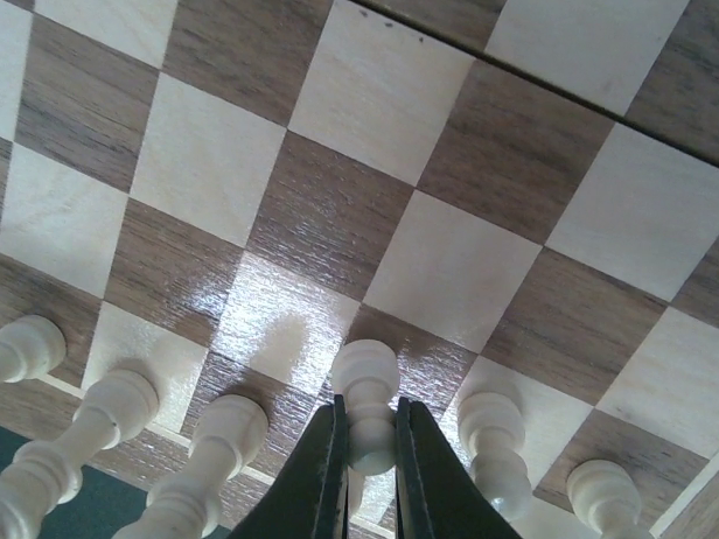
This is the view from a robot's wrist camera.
5 centimetres — is the pale pawn at 368,384 closer than that to the camera? Return a boolean.
Answer:
false
Could you estimate how far the surface at 493,322 is from the camera? Round it.
Answer:
about 11 centimetres
Check which of the board at 374,91 and the surface at 389,488 is farther from the camera.
Answer:
the surface at 389,488
